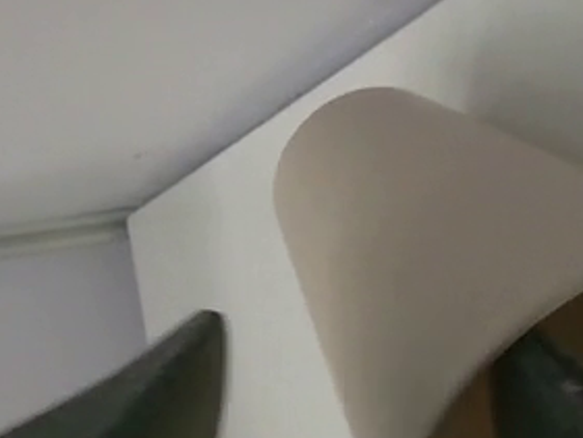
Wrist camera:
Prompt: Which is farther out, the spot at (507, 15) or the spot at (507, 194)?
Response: the spot at (507, 15)

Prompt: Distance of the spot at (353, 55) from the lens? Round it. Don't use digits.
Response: thirty-three centimetres

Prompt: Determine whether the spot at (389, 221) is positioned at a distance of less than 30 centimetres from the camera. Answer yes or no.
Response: yes

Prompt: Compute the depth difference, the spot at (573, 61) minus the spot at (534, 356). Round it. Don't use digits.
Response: seven centimetres

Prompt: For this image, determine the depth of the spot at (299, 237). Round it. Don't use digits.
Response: twenty centimetres

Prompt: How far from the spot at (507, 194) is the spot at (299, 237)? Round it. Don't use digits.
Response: seven centimetres

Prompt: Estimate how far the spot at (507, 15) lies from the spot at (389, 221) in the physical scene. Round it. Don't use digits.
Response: eight centimetres

